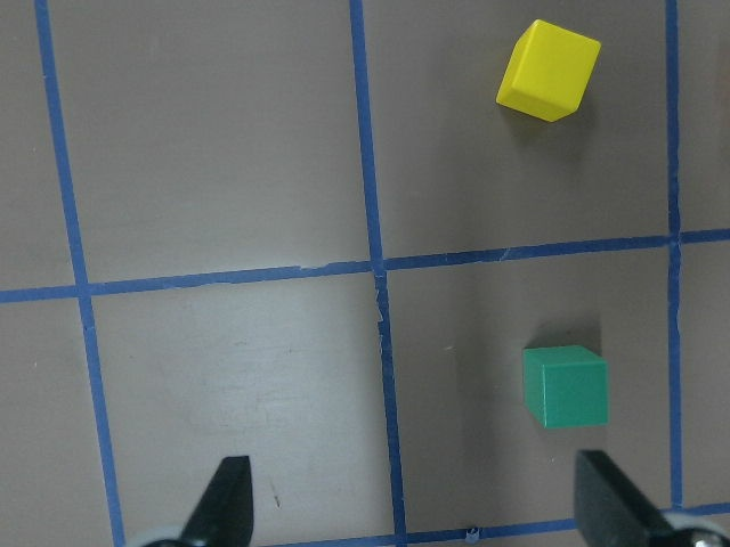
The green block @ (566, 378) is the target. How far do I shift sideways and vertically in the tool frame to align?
Right by 5.2 inches and down by 1.8 inches.
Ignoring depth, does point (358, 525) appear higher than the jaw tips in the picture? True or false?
False.
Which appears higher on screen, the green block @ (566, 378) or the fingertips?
The green block @ (566, 378).
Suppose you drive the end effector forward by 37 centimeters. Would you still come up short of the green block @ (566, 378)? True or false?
False.
